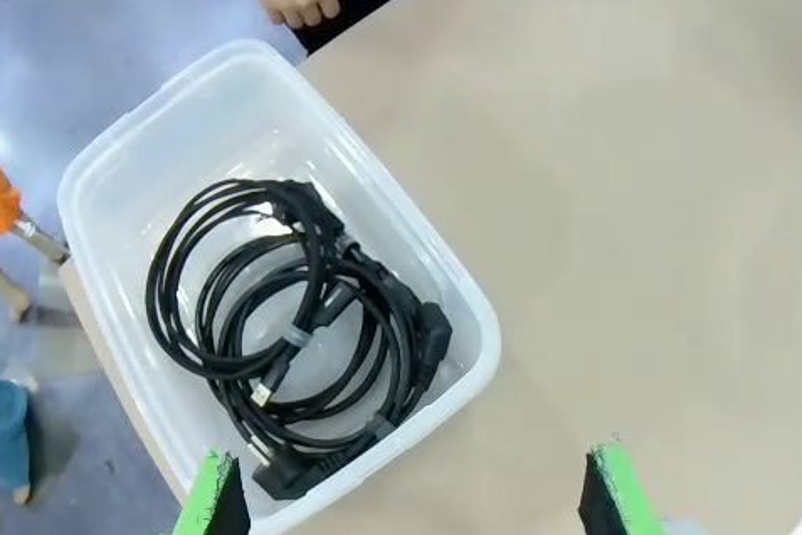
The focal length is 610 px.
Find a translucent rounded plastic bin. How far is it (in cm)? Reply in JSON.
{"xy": [239, 113], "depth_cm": 48.7}
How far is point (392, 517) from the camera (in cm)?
42.3
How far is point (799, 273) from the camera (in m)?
0.431
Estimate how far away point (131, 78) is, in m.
1.805
